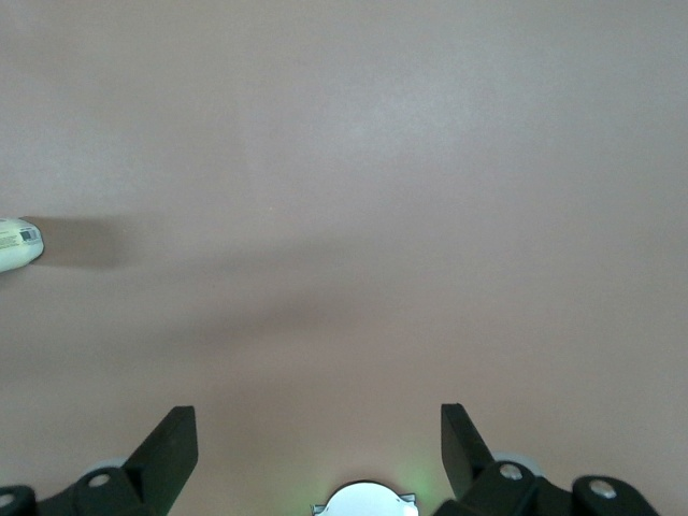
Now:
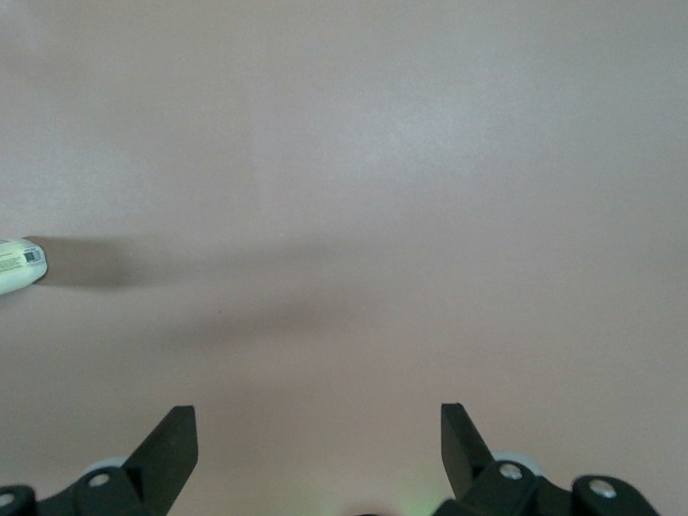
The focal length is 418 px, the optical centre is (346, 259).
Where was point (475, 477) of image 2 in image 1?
on the gripper
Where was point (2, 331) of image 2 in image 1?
[2, 310]
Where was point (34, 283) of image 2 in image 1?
[32, 262]
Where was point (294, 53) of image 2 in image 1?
[278, 29]
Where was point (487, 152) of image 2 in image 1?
[471, 124]
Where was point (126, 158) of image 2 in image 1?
[117, 137]
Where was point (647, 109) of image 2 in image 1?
[628, 78]
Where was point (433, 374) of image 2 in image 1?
[423, 344]
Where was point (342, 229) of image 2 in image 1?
[330, 203]
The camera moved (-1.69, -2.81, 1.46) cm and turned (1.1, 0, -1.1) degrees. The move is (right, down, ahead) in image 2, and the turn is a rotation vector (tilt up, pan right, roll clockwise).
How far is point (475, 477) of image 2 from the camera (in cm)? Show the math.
Match in image 1: it moves with the camera, so can't triangulate
Depth by eye ≈ 11.6 cm
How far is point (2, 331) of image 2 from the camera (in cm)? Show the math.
Match in image 1: (2, 310)
Lens distortion: small
Without the rotation = (2, 310) rotated by (-1.1, 0, 1.1) degrees = (0, 312)
Parallax in y = 312 − 331 = -19 px
Pixels from centre = 312 − 259 = 53 px
Depth = (focal length × move down − pixels from centre × move ahead) / parallax = (418 × (-2.81) − 53 × 1.46) / (-19) = (-1174.58 − 77.38) / (-19) = -1251.96 / (-19) = 65.9 cm
